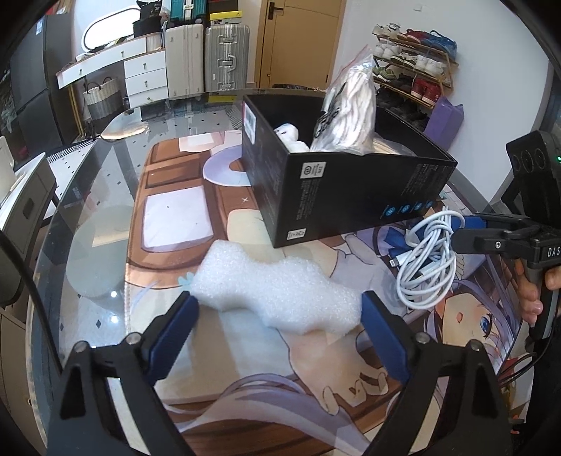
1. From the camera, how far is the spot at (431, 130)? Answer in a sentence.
From where the picture was taken, the spot at (431, 130) is about 103.2 cm away.
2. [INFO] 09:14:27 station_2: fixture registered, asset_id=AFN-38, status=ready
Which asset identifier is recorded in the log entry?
The recorded asset identifier is AFN-38.
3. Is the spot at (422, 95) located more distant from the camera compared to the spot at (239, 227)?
Yes
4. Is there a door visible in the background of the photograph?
Yes, there is.
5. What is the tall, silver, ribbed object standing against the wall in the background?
It is a hard-shell suitcase.
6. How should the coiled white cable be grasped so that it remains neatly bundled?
Around the whole bundle, gently.
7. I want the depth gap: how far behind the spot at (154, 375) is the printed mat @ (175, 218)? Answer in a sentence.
Seen from the camera, the printed mat @ (175, 218) lies further off than the spot at (154, 375) by about 10.4 cm.
